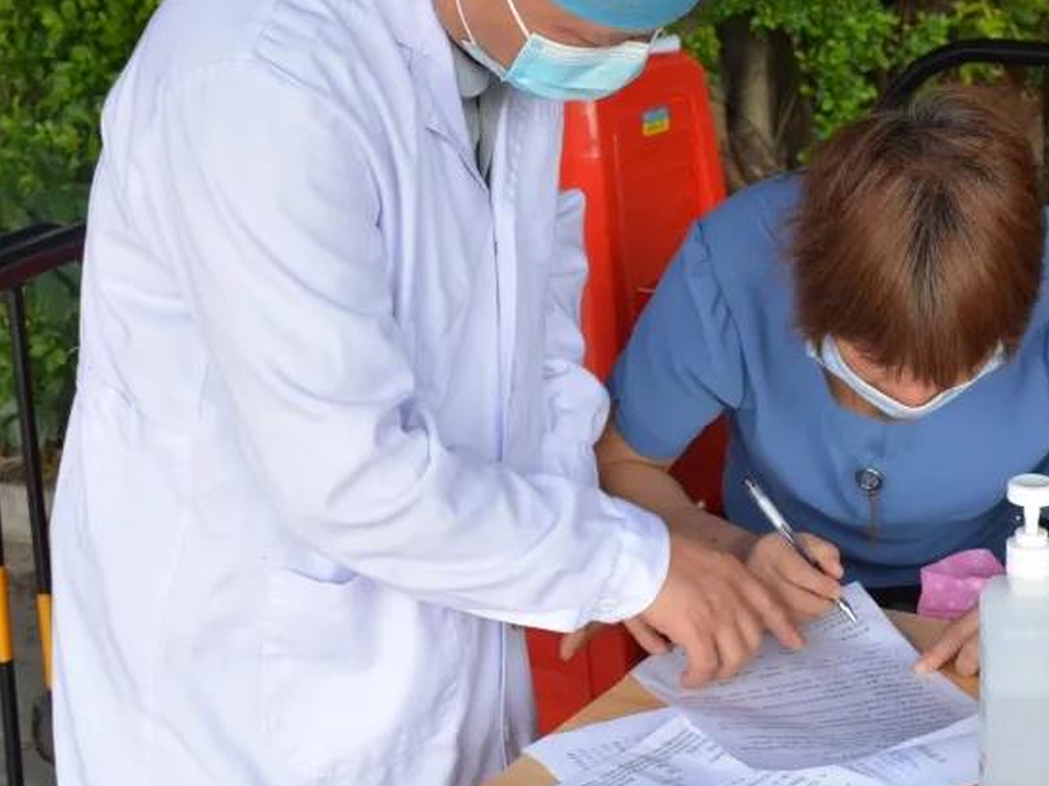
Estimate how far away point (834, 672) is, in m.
1.838
